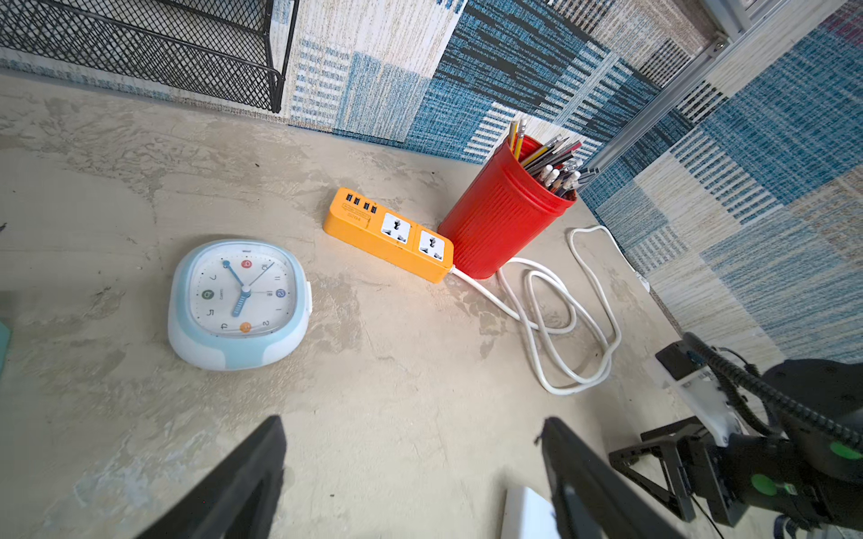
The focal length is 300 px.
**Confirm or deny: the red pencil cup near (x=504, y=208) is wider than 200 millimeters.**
nope

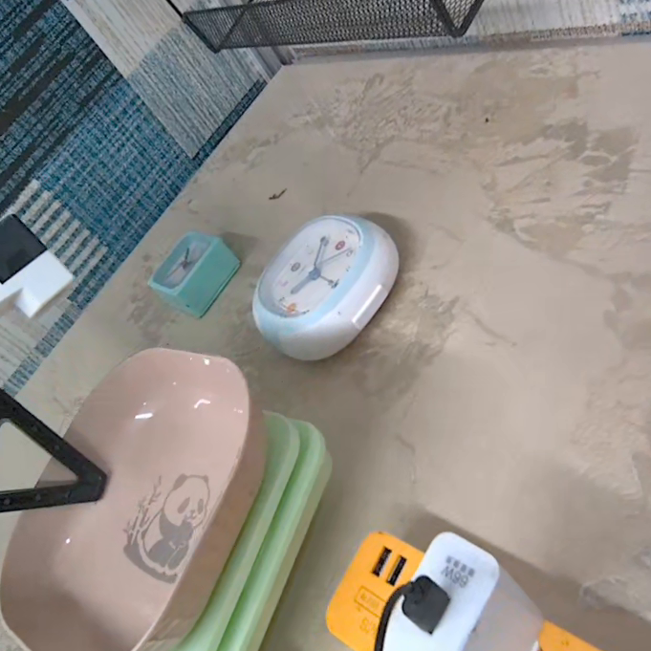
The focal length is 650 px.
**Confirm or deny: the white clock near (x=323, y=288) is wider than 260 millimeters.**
nope

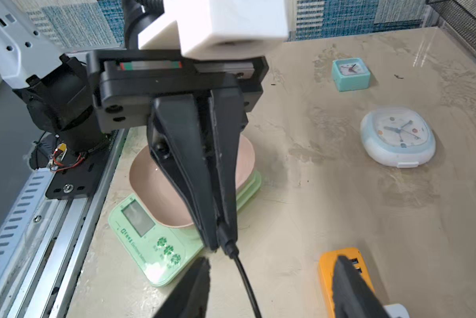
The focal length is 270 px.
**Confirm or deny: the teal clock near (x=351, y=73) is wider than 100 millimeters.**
nope

